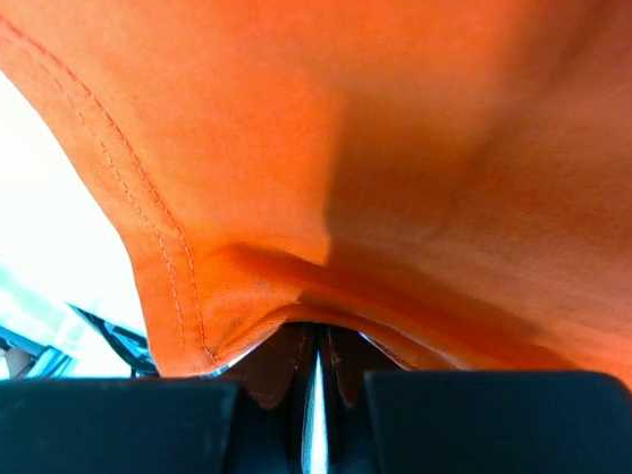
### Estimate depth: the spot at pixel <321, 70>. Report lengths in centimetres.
8.3

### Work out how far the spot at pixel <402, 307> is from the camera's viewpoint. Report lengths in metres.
0.120

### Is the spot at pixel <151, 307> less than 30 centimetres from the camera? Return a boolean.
true

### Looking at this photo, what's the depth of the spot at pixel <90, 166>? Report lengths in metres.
0.130

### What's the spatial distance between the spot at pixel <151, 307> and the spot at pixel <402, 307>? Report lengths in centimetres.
9.3

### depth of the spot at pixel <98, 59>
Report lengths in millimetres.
104

